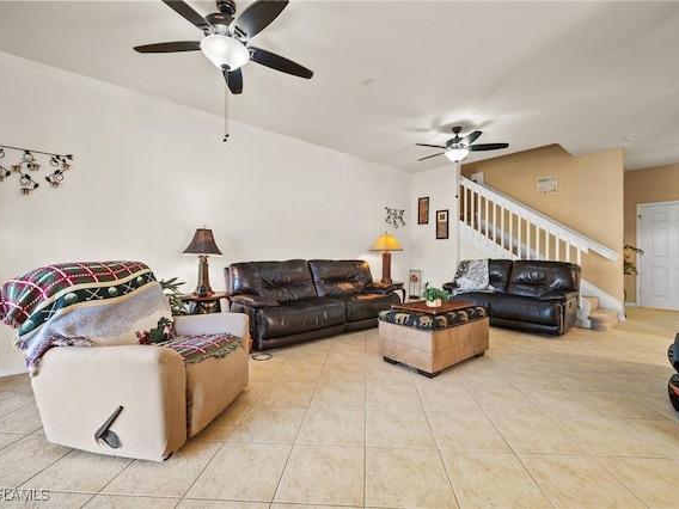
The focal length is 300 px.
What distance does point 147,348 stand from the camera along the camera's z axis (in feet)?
4.98

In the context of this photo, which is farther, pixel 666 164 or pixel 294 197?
pixel 666 164

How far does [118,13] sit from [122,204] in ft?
5.57

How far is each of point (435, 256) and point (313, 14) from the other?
15.2 feet

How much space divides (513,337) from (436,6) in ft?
11.4

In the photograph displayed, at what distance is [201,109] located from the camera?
3.65 m

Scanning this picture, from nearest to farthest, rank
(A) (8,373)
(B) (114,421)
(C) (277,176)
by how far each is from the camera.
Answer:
1. (B) (114,421)
2. (A) (8,373)
3. (C) (277,176)

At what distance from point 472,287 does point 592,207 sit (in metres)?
2.61

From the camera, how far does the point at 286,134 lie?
172 inches

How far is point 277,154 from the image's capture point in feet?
14.3

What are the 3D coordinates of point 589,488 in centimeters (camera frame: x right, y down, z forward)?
(110, 103, 129)

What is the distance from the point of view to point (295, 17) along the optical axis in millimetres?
2149

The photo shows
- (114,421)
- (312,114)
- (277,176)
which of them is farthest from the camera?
(277,176)

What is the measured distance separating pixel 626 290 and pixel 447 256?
3.71m

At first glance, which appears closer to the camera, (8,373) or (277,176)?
(8,373)

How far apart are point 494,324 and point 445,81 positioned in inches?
121

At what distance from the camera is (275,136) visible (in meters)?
4.34

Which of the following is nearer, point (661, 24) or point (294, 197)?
point (661, 24)

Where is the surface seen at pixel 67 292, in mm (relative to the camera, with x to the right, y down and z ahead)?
(-1462, 203, 1674)

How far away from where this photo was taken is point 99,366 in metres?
1.51

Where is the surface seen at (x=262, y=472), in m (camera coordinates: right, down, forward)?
(-0.36, 1.04, 1.44)

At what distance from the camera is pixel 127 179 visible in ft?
10.6

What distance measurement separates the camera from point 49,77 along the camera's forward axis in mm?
2858
